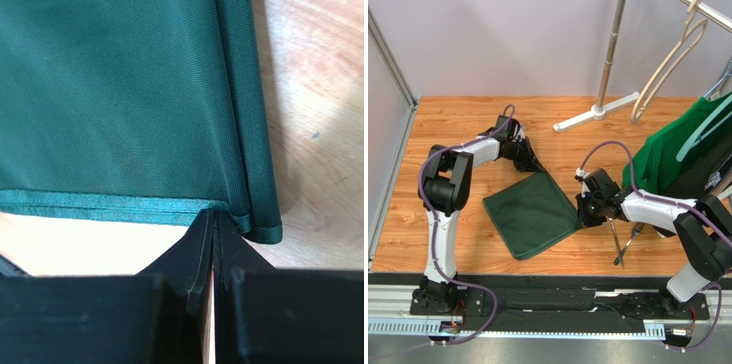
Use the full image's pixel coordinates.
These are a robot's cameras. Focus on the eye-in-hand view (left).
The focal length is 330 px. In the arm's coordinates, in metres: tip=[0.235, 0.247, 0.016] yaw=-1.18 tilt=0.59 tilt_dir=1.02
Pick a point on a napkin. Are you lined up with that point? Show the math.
Napkin: at (84, 99)
Where the gripper would land: (215, 213)
Gap right in the image: about -0.066 m
Gap up in the image: about 0.050 m
Image right, in the arm's axes = (cos(yaw), sin(yaw)) = (cos(-1.18), sin(-1.18)) = (0.381, -0.925)
Image up, in the arm's axes = (-sin(yaw), cos(yaw)) = (0.925, 0.381)
Move = gap right * image right + gap up * image up = -0.066 * (0.381, -0.925) + 0.050 * (0.925, 0.381) = (0.021, 0.080) m
Goal = tip + move = (0.235, 0.247) + (0.021, 0.080) = (0.256, 0.327) m
Distance to move = sqrt(0.021^2 + 0.080^2) = 0.083 m
Lined up (within 0.02 m)? 0.083 >= 0.02, so no
